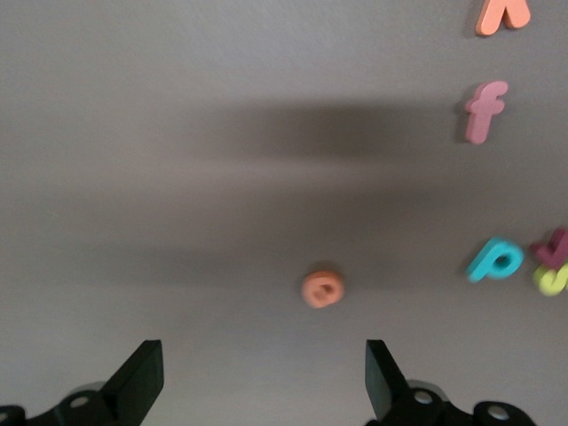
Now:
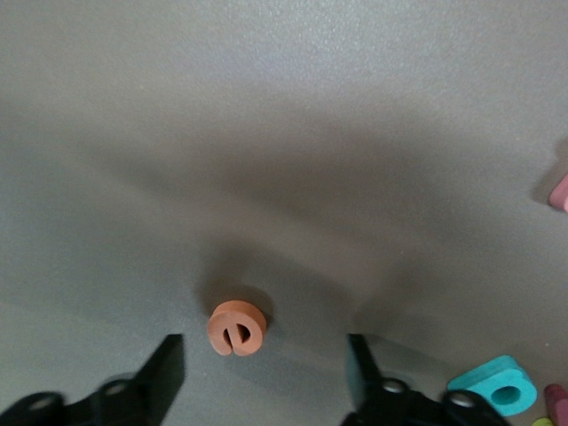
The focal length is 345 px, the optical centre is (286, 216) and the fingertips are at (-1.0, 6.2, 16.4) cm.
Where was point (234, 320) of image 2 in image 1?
[316, 284]
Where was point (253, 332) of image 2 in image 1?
[331, 286]
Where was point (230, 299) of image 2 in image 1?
[309, 273]
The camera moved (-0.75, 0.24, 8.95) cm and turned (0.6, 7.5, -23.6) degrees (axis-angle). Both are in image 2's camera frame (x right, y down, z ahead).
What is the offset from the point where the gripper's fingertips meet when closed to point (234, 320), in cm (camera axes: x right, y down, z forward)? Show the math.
Same point in image 1: (316, 284)
Lens distortion: small
With the camera's turn undone = (316, 284) rotated by (-0.6, -7.5, 23.6) degrees = (241, 285)
Parallax in y = 285 - 320 = -35 px
Pixels from centre = 285 - 216 = 69 px
Depth = (focal length × move down - pixels from centre × move ahead) / parallax = (345 × 0.24 - 69 × 8.95) / (-35) = (82.8 - 617.55) / (-35) = -534.75 / (-35) = 15.3 cm
Right of the camera = (x - centre x) × depth / focal length = (234 - 286) × 15.3 / 345 = -2.3 cm
Down from the camera = (y - centre y) × depth / focal length = (320 - 216) × 15.3 / 345 = 4.6 cm
From the fingertips = (right, down, depth) - fingertips = (-2.3, 4.6, 15.3) - (-1.0, 6.2, 16.4) = (-1.3, -1.6, -1.1) cm
Would closing now pinch that exact spot? maybe
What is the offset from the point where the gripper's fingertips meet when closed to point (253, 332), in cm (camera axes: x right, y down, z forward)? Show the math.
Same point in image 1: (331, 286)
Lens distortion: small
With the camera's turn undone = (331, 286) rotated by (-0.6, -7.5, 23.6) degrees = (254, 292)
Parallax in y = 292 - 332 = -40 px
Pixels from centre = 292 - 216 = 76 px
Depth = (focal length × move down - pixels from centre × move ahead) / parallax = (345 × 0.24 - 76 × 8.95) / (-40) = (82.8 - 680.2) / (-40) = -597.4 / (-40) = 14.9 cm
Right of the camera = (x - centre x) × depth / focal length = (253 - 286) × 14.9 / 345 = -1.4 cm
Down from the camera = (y - centre y) × depth / focal length = (332 - 216) × 14.9 / 345 = 5.0 cm
From the fingertips = (right, down, depth) - fingertips = (-1.4, 5.0, 14.9) - (-1.0, 6.2, 16.4) = (-0.4, -1.2, -1.5) cm
Would closing now pinch that exact spot? maybe
